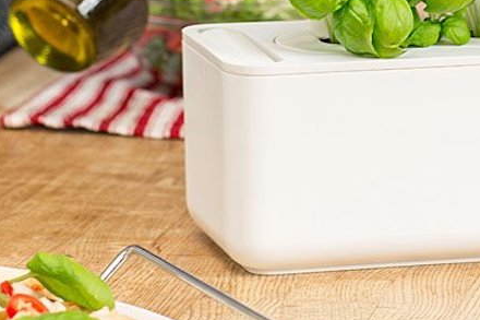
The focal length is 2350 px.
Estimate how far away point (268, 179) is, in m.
1.210
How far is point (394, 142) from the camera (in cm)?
121.8
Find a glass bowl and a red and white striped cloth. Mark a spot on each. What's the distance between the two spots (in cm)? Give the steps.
Glass bowl: at (202, 9), depth: about 155.7 cm
Red and white striped cloth: at (106, 103), depth: about 156.8 cm
Offset in the image plane: about 9.0 cm
Depth offset = 156.8 - 155.7 = 1.1 cm
Straight-line distance = sqrt(offset in the image plane^2 + depth offset^2) = sqrt(9.0^2 + 1.1^2) = 9.1 cm
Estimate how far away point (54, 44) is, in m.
1.515
